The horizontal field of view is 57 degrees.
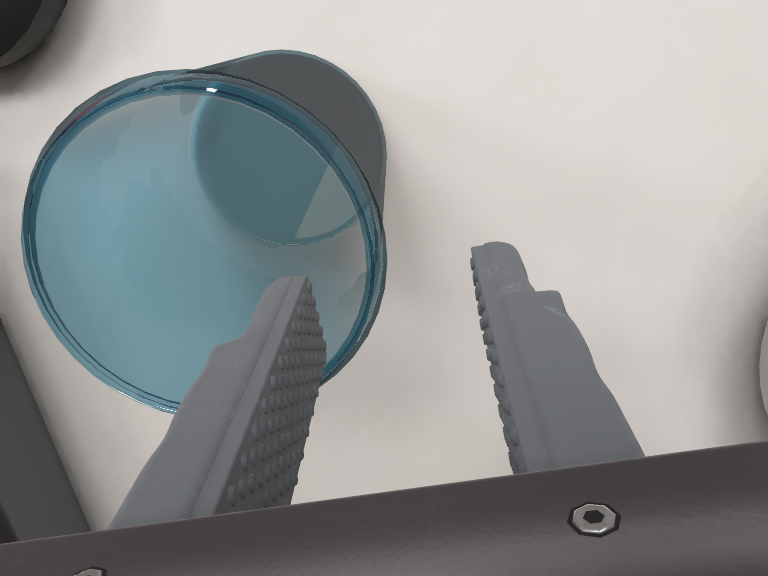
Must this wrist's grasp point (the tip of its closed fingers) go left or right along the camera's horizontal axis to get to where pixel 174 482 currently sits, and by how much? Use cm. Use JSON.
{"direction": "left", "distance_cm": 3.4}

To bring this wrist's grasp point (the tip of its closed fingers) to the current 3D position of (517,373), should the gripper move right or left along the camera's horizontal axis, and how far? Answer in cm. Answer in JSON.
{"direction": "right", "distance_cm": 1.8}

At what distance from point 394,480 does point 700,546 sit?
33.2 cm

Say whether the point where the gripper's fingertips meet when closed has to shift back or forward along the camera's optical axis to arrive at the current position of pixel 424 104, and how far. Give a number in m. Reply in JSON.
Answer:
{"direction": "forward", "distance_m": 0.121}

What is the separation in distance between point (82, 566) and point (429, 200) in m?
0.26

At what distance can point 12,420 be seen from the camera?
347 millimetres

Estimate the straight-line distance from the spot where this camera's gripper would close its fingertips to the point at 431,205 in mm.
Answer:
145

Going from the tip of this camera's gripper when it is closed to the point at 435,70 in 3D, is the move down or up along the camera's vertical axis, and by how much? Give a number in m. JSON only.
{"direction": "up", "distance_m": 0.096}

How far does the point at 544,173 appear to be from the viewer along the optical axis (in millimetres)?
316

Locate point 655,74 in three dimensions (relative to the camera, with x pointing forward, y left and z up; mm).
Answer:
(299, -114, 90)

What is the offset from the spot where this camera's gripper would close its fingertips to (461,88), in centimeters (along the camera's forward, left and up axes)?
(11.8, -3.0, 8.9)

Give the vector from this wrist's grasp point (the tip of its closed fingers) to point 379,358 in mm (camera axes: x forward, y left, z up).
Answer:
(168, 6, -31)

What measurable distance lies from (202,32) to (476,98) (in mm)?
119

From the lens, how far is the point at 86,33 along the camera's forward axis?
0.30 m

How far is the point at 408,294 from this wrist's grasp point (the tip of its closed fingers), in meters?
0.15

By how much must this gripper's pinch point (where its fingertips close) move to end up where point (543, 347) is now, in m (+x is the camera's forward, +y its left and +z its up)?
(-0.066, -0.024, -0.006)

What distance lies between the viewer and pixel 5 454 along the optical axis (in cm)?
33.8

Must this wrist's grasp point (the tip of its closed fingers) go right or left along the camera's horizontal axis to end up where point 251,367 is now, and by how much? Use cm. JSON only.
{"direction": "left", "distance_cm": 2.9}

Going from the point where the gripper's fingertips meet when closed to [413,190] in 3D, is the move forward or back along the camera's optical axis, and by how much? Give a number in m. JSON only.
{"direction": "forward", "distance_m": 0.135}

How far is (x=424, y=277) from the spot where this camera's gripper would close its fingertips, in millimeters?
152
